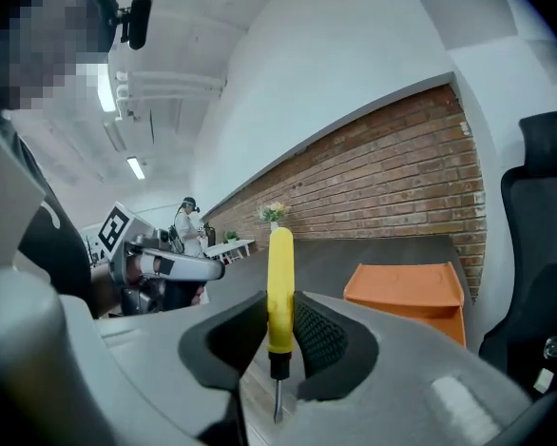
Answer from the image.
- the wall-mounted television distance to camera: No wall-mounted television in this image.
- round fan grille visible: No.
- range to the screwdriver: 11 cm.
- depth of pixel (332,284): 45 cm.
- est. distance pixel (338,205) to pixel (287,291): 86 cm.
